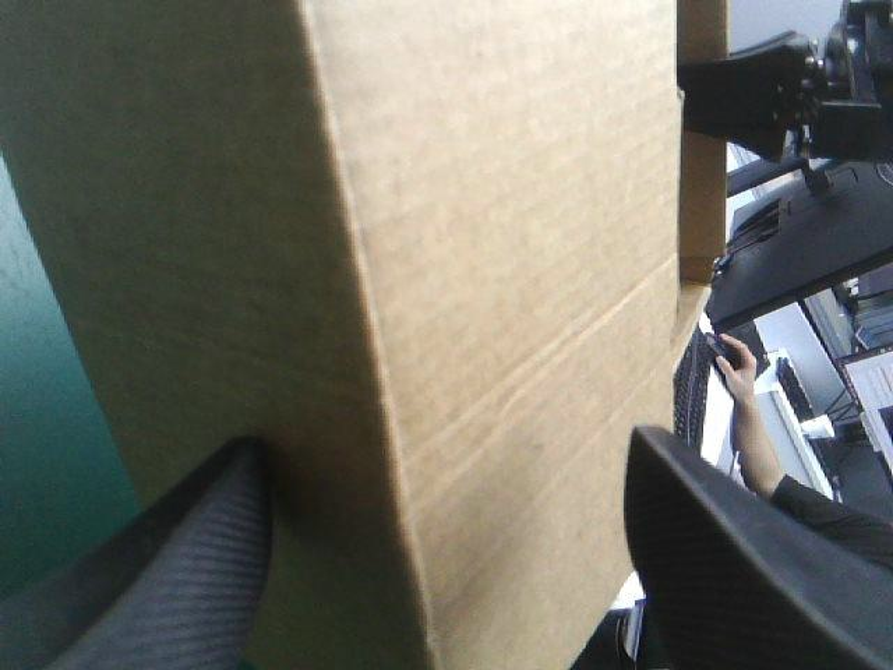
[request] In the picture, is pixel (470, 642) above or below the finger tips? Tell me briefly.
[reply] Pixel (470, 642) appears below the finger tips in the picture.
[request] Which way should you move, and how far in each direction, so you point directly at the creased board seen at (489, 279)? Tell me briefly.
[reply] About 0.007 metres right and 0.033 metres up.
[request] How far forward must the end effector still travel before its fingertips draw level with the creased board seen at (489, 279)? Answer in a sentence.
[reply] It's 0.012 metres.
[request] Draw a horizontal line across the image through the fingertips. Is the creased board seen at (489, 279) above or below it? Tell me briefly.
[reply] In the image, the creased board seen at (489, 279) is above the fingertips.
